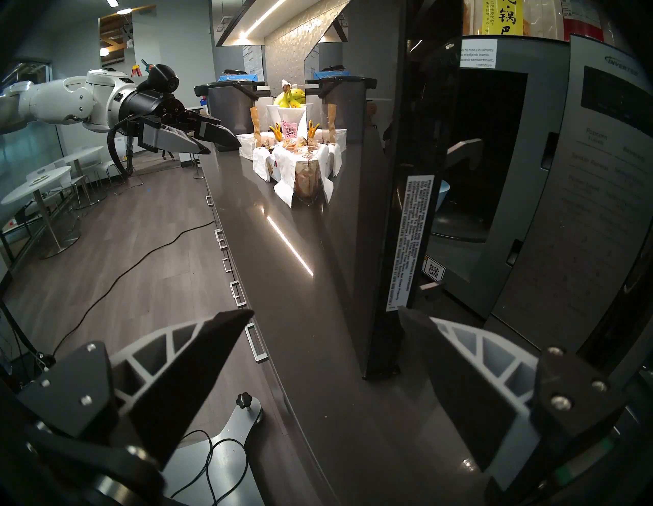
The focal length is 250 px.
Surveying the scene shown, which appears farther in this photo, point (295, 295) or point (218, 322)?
point (295, 295)

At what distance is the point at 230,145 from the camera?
0.379 metres

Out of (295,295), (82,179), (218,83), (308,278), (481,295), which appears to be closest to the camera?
(481,295)

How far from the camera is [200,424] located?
35.06 inches

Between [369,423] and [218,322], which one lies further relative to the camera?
[369,423]

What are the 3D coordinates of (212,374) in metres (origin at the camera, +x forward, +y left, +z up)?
(0.085, 0.041, -0.047)

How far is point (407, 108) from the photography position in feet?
0.337

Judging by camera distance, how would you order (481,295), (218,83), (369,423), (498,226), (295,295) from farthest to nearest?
1. (218,83)
2. (295,295)
3. (481,295)
4. (498,226)
5. (369,423)

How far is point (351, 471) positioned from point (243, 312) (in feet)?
0.550

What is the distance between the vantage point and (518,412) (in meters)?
0.045

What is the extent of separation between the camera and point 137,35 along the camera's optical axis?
3.284 metres

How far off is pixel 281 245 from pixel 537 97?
40.0 cm

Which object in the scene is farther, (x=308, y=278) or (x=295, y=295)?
(x=308, y=278)

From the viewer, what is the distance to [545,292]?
176 mm

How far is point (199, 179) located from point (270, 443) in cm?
376.1

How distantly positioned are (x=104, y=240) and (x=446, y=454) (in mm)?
3089

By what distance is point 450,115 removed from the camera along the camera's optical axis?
0.349 ft

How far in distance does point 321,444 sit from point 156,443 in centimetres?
17.6

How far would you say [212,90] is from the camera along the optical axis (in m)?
1.086

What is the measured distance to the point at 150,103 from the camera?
30.6 centimetres

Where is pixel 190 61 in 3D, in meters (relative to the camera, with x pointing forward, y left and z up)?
(3.942, 2.445, 3.387)

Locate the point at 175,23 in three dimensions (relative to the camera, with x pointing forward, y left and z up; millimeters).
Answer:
(3488, 2639, 3975)

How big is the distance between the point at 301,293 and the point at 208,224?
236.3 centimetres
